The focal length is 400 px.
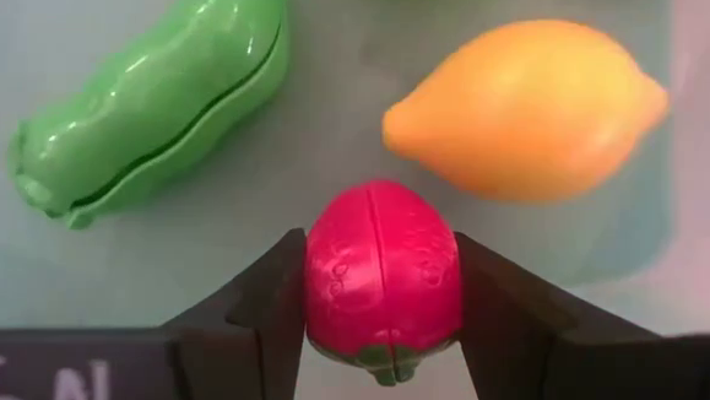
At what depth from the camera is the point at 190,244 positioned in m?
0.122

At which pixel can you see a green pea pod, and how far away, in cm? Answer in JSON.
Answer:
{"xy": [152, 97], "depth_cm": 8.6}

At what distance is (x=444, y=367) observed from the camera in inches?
5.33

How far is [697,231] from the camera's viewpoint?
0.133 metres

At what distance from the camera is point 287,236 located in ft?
0.343

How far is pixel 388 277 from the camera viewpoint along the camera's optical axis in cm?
8.0

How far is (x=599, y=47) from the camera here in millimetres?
84

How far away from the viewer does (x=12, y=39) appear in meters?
0.107

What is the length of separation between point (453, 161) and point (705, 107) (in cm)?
9.2

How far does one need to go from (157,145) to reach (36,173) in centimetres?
2.9

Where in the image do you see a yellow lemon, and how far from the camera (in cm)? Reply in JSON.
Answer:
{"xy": [524, 109], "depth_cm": 8.3}

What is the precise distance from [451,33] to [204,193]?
8.8cm

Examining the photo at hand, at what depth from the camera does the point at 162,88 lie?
3.41 inches

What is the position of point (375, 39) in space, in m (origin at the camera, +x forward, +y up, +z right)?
(0.114, 0.047, 0.006)

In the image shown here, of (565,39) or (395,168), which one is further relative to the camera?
(395,168)

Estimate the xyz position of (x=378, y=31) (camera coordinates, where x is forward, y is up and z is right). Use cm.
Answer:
(11.4, 4.9, 0.7)

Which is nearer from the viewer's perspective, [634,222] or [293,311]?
[293,311]

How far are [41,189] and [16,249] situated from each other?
46 mm
